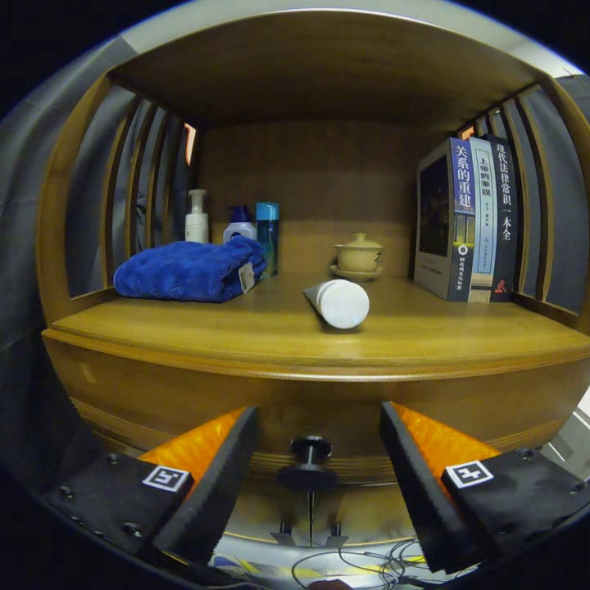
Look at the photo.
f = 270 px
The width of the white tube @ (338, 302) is 0.041 metres.
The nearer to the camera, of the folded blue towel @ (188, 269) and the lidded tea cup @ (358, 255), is the folded blue towel.
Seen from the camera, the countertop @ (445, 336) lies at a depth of 0.189 metres.
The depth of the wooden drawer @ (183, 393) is 0.149 metres.
